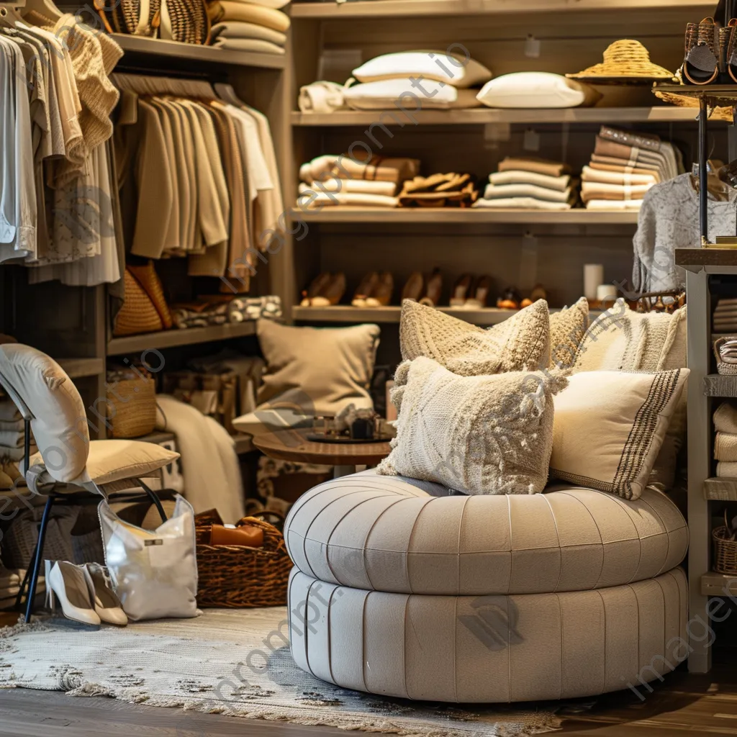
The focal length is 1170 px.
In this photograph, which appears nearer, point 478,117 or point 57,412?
point 57,412

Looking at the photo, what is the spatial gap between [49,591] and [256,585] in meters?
0.65

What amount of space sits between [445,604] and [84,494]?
1.49 metres

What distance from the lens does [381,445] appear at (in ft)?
12.4

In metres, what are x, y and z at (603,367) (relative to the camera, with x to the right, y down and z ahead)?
(0.67, 0.00, 3.35)

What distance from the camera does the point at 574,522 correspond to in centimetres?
279

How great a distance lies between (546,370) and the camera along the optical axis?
3211 millimetres

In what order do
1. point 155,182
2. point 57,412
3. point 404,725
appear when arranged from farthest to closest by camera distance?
point 155,182, point 57,412, point 404,725

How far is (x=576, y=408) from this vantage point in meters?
3.07

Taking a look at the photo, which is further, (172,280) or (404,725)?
(172,280)

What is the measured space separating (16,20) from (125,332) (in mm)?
1223

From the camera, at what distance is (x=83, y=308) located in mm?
4328

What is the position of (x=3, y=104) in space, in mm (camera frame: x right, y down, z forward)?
(-1161, -842, 3717)

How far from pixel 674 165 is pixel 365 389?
1.60 meters

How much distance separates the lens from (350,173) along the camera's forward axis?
522 cm

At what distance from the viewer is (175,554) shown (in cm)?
362

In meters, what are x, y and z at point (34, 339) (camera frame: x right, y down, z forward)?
(-1.27, -0.11, 4.44)

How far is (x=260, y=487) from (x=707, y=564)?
7.86 feet

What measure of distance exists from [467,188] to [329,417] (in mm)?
1490

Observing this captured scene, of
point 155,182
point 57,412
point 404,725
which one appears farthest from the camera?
point 155,182

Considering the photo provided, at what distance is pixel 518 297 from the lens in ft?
16.9

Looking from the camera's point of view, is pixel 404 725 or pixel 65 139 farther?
pixel 65 139

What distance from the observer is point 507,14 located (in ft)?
17.0
